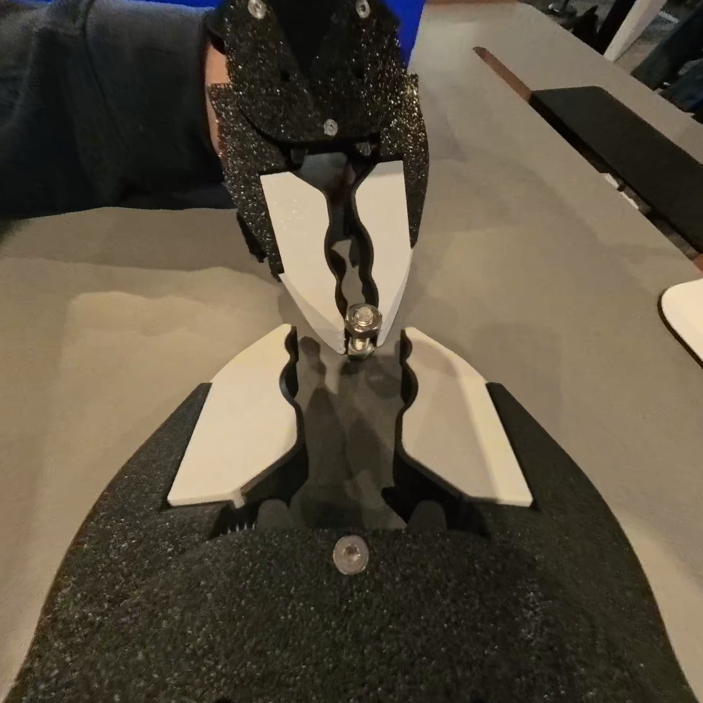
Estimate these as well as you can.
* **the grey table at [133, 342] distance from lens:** 170 mm
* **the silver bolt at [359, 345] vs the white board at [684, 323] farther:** the white board
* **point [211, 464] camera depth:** 67 mm
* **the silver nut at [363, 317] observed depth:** 143 mm
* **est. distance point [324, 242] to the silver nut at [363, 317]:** 40 mm
